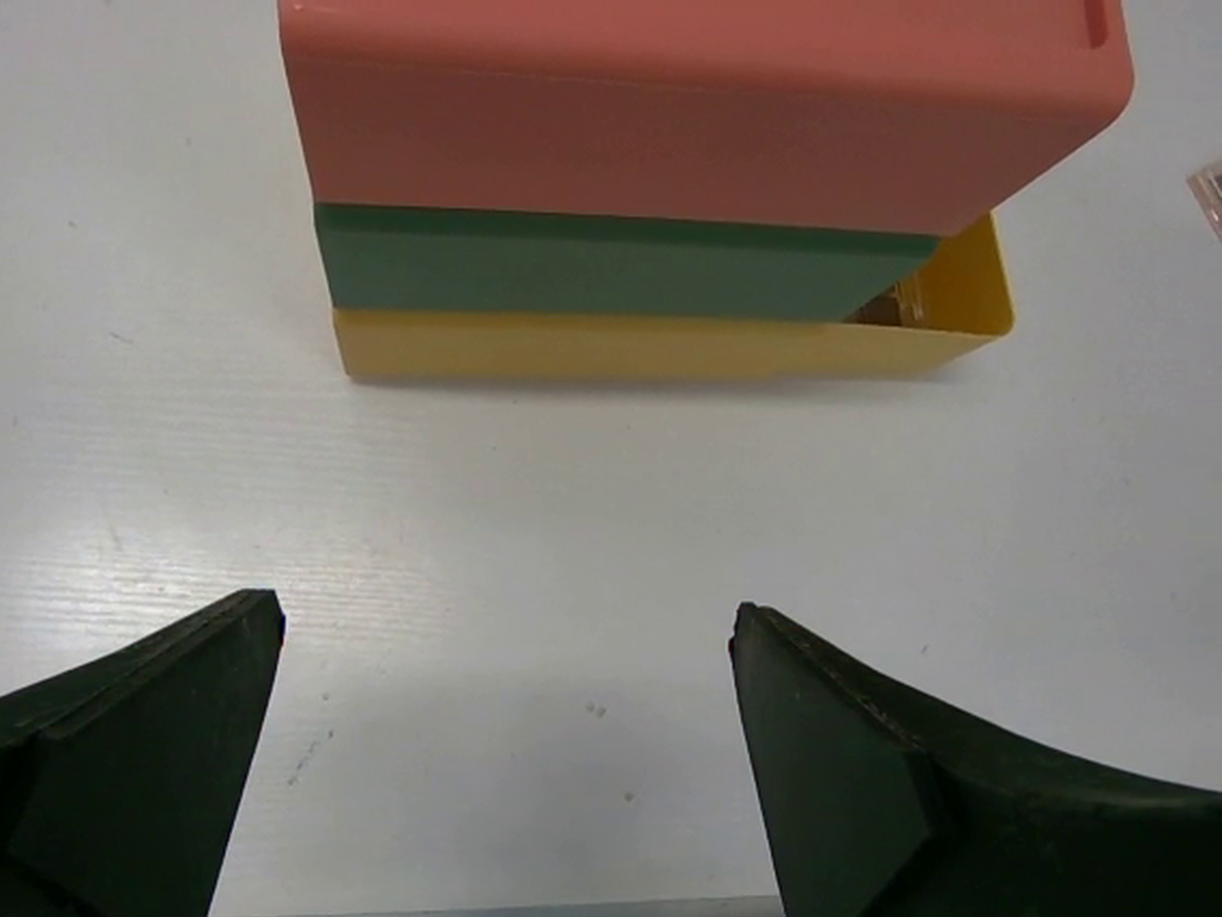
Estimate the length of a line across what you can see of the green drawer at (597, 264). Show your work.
Real size ≈ 19.5 cm
Edge pixels: (323, 256), (905, 275)
Apparent size = √((905 − 323)² + (275 − 256)²) = 582 px
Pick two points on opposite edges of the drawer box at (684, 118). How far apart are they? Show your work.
Real size ≈ 19.5 cm
Edge pixels: (297, 118), (1115, 118)
Apparent size = 1115 − 297 = 818 px
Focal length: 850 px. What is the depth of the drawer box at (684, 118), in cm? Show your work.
Distance from the camera = focal length × real size / apparent size = 850 × 19.5 / 818 = 20.3 cm
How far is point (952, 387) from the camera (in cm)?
42.9
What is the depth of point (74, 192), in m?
0.375
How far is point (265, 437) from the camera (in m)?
0.371
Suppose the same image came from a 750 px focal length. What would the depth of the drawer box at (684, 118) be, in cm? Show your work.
Distance from the camera = focal length × real size / apparent size = 750 × 19.5 / 818 = 17.9 cm
